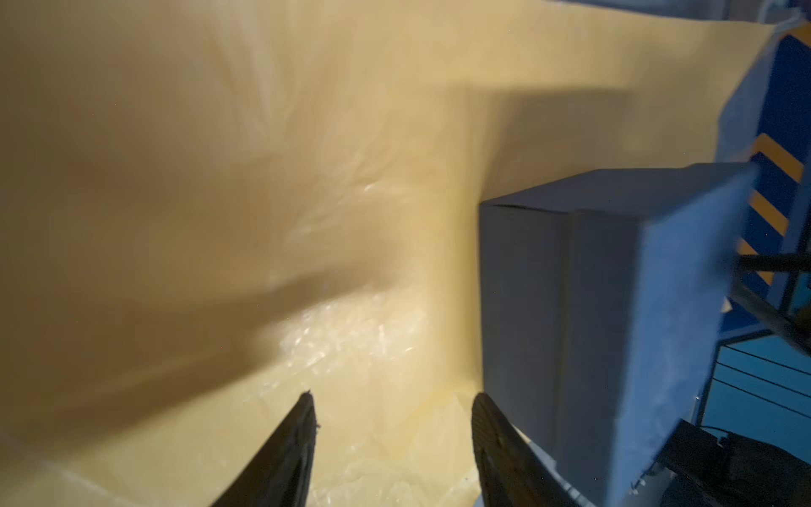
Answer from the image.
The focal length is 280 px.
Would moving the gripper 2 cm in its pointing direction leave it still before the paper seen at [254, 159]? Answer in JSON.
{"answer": true}
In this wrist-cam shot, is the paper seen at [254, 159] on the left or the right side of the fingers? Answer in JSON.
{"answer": "left"}
